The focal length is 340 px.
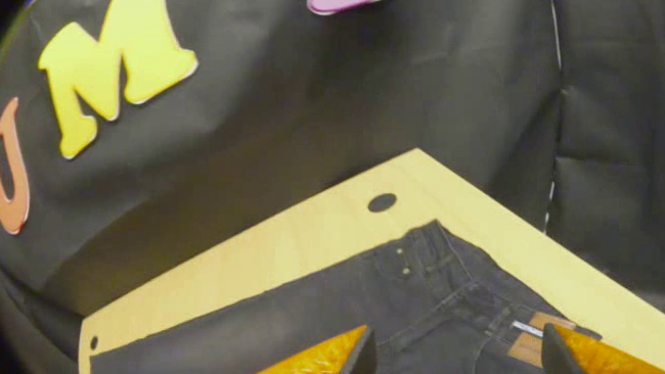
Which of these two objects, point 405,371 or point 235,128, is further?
point 235,128

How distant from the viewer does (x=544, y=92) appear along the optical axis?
553 millimetres

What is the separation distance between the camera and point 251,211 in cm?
63.7

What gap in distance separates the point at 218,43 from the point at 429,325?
0.52 m

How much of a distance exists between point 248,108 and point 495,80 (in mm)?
467

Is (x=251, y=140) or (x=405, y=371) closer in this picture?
(x=405, y=371)

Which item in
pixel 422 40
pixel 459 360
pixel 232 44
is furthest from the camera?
pixel 422 40

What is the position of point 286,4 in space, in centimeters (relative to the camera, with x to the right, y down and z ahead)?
(-10.2, -31.4, 43.7)

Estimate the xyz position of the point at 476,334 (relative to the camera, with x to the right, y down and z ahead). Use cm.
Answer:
(12.0, 15.6, 24.7)

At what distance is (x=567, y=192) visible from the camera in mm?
690

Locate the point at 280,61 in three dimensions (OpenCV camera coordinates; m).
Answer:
(-0.098, -0.221, 0.488)

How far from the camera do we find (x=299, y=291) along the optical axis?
424 millimetres

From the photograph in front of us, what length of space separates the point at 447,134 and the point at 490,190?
0.606ft

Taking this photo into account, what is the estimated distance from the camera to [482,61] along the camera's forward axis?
0.54m

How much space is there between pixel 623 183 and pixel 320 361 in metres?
0.81

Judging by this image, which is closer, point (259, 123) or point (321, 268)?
point (321, 268)

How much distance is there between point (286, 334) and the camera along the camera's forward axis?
0.36m

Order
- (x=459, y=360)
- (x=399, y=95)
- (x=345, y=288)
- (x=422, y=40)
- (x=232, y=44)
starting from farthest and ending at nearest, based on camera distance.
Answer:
1. (x=399, y=95)
2. (x=422, y=40)
3. (x=232, y=44)
4. (x=345, y=288)
5. (x=459, y=360)

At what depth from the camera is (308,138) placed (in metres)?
0.58

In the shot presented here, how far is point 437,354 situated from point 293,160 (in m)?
0.45

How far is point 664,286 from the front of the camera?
48.4cm

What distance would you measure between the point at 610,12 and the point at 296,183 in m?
0.71

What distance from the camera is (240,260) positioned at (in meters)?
0.58
